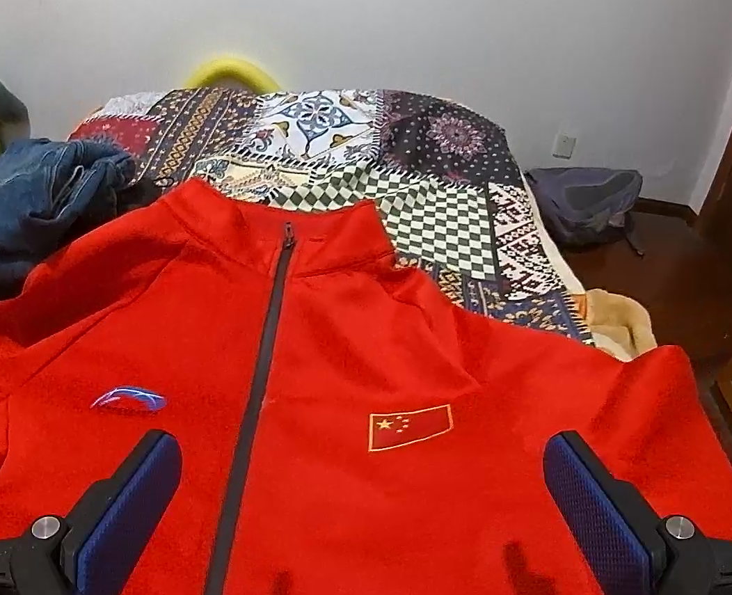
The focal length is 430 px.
Q1. Judge whether pixel <184, 301> lies more than 20 centimetres away from the camera.
A1. yes

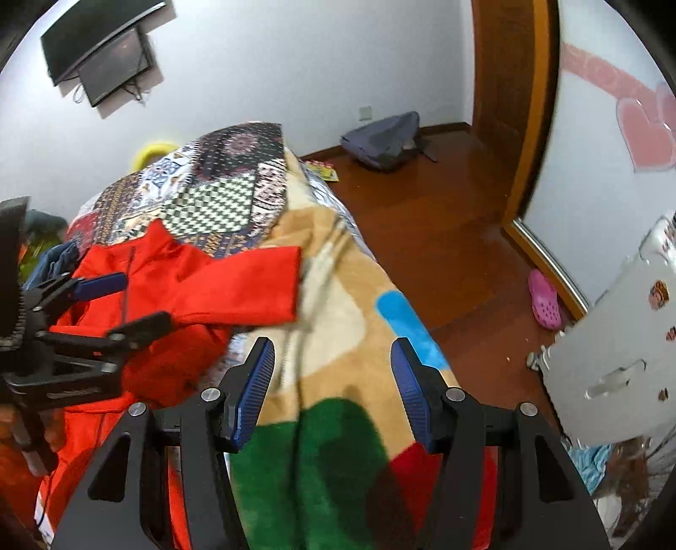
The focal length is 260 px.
Q2. Judge whether pixel <274, 484> lies more than 8 centimetres away from the camera.
A2. yes

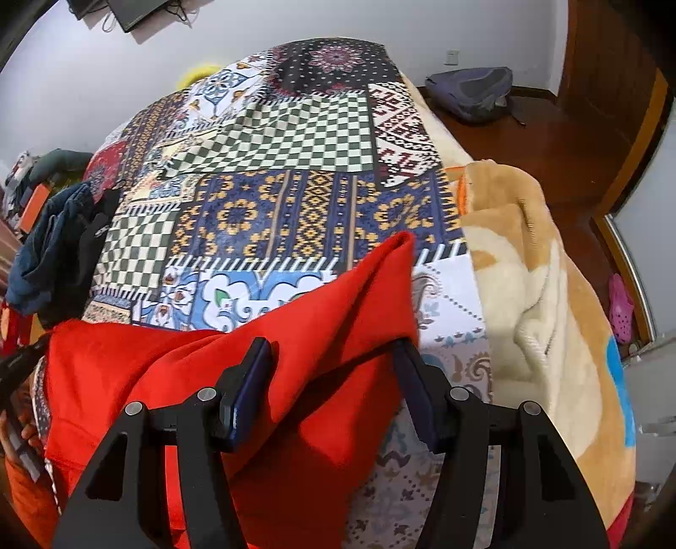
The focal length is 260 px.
Q3. Judge whether pixel <489, 326> lies more than 5 centimetres away from the camera.
A3. yes

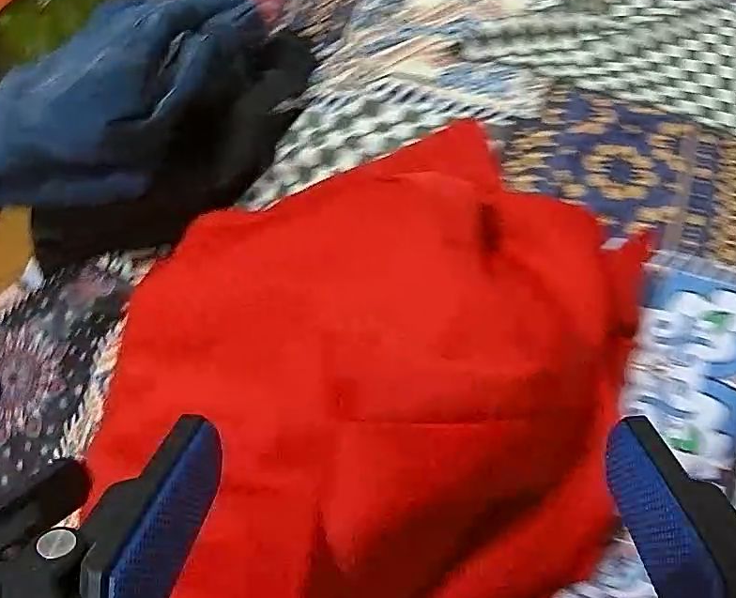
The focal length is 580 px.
Q4. Judge whether pixel <448, 70> lies more than 19 centimetres away from the camera.
A4. yes

